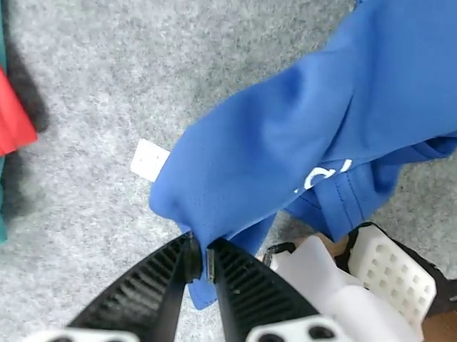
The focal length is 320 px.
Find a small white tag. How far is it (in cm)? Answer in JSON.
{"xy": [150, 158], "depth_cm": 18.1}
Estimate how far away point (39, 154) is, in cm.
18.2
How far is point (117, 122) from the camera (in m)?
0.174
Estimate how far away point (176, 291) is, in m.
0.099
